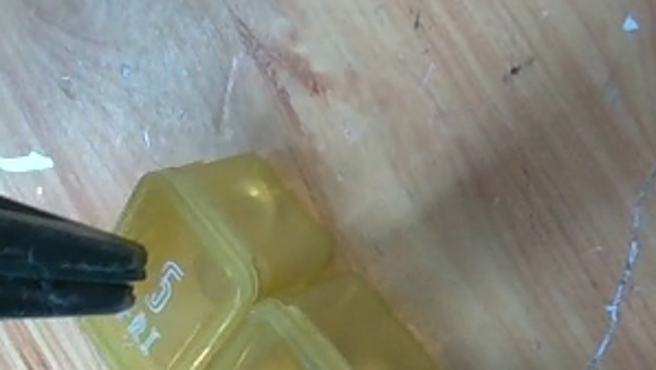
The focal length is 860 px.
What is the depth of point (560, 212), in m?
0.12
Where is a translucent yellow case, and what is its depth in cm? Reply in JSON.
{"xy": [225, 230], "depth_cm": 14.1}
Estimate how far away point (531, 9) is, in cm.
11.7
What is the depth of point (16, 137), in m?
0.21
